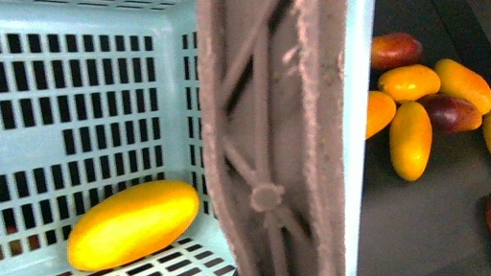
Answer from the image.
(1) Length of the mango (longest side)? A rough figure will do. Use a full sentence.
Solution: In the real world, the longest dimension of the mango is about 114 millimetres.
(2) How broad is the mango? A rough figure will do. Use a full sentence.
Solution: The physical width of the mango comes out to 58 millimetres.
